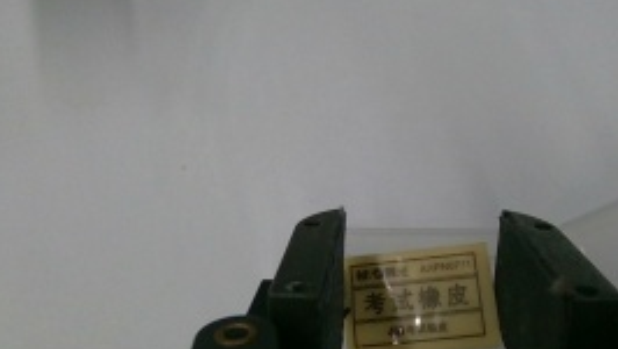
closer to viewer the pale yellow eraser vs pixel [22, 177]: pale yellow eraser
